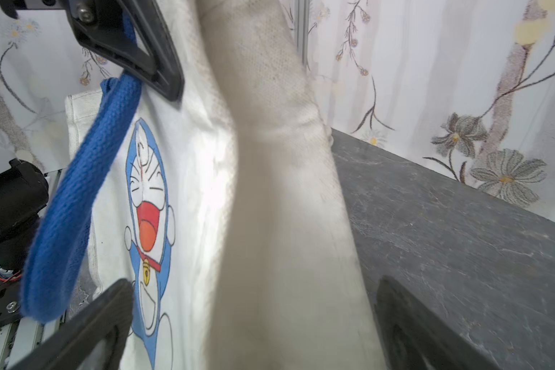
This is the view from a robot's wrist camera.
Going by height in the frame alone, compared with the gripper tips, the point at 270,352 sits lower.
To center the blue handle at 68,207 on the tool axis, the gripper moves 8.4 cm to the left and 1.9 cm up.
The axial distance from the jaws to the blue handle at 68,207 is 2.5 cm.
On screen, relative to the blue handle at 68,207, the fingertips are lower.
